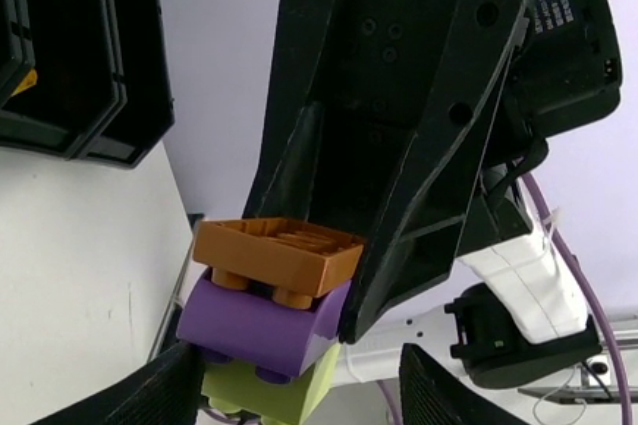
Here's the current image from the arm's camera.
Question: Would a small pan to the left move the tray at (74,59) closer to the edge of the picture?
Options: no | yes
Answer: no

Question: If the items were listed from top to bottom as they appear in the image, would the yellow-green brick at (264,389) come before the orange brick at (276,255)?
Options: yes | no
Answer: no

